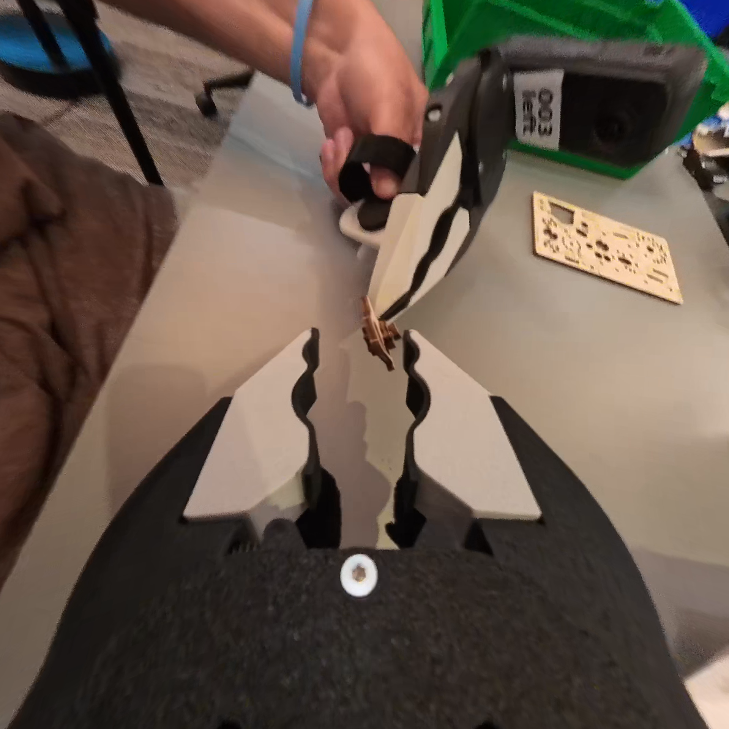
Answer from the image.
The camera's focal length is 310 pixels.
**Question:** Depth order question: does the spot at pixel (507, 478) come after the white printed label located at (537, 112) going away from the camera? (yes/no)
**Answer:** No

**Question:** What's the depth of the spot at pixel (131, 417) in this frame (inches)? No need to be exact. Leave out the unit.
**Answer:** 7

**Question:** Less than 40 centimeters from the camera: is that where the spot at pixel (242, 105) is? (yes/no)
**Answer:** Yes

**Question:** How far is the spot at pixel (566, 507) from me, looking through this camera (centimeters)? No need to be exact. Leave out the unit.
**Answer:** 6

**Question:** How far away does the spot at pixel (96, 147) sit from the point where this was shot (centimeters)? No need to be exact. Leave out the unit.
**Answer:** 102

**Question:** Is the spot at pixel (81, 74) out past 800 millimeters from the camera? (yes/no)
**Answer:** Yes

